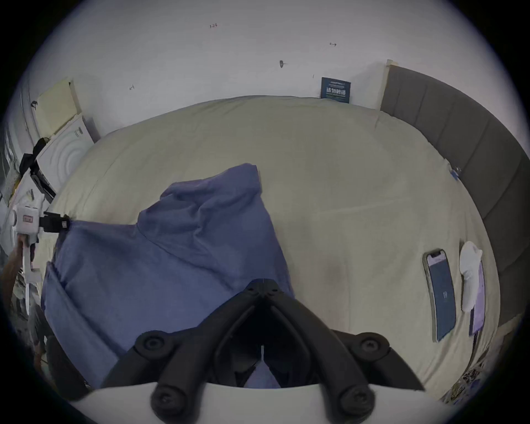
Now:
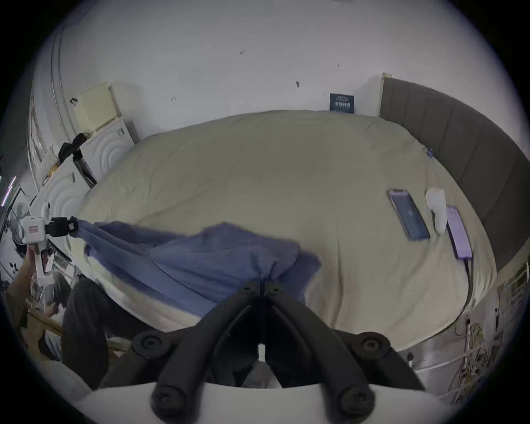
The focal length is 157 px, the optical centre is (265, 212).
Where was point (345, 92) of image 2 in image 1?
[341, 77]
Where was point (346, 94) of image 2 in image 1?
[341, 79]
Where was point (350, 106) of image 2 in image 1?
[345, 94]
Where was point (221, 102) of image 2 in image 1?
[186, 88]
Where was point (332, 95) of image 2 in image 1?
[324, 80]
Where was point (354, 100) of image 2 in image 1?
[351, 87]
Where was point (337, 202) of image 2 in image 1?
[352, 305]
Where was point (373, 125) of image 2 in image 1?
[381, 122]
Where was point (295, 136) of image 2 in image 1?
[275, 135]
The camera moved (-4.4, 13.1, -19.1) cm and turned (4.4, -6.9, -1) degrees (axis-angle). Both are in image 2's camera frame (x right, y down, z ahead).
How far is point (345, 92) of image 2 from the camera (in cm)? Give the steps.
Same point in image 1: (341, 77)
Lens distortion: too large to triangulate
Depth: about 77.5 cm
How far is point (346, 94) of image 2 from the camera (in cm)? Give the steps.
Same point in image 1: (341, 79)
Lens distortion: too large to triangulate
Depth: about 78.3 cm
